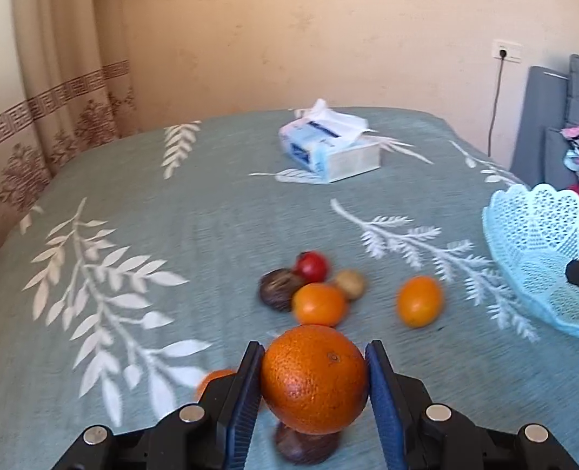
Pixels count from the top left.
Between pixel 259,106 and pixel 429,373, the one lying at greater depth is pixel 259,106.
The range offset of pixel 387,64 beyond pixel 393,293 is 84.3 centimetres.
The camera depth at pixel 327,317 is 24.4 centimetres.
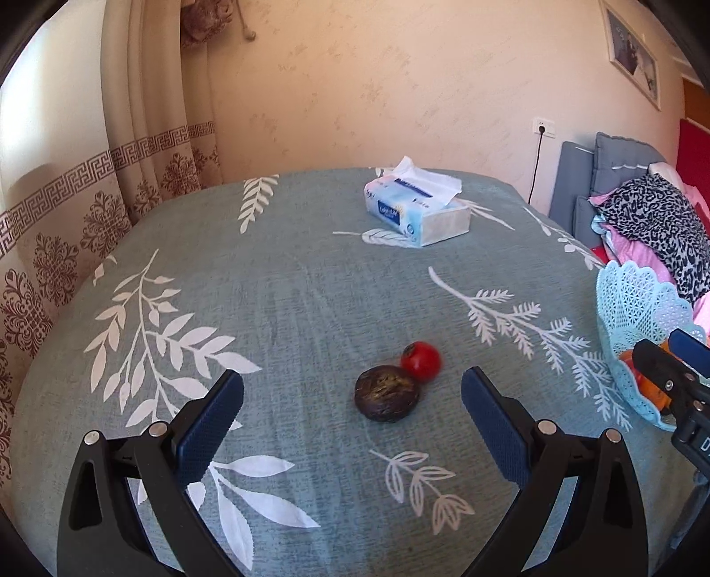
Between pixel 234,139 and pixel 257,322, the one lying at greater depth is pixel 234,139.
The range offset of pixel 293,225 beyond pixel 250,327 is 13.3 centimetres.
The camera depth at pixel 423,211 is 29.5 centimetres.
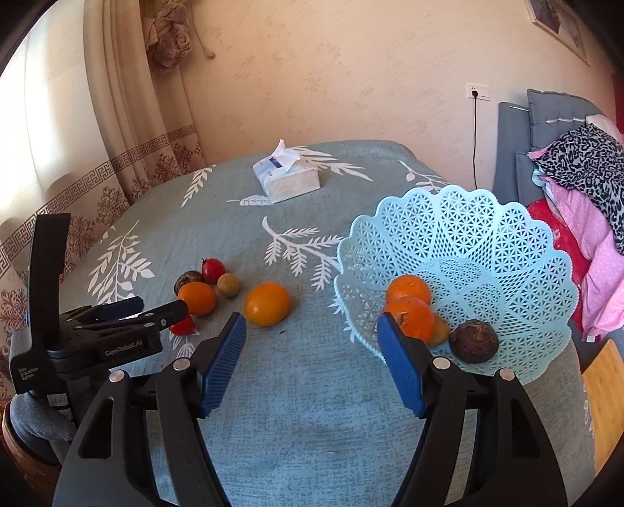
Between pixel 455,162 and pixel 296,301, the one lying at greater depth is pixel 455,162.
The camera depth at pixel 500,138 is 96.1 centimetres.
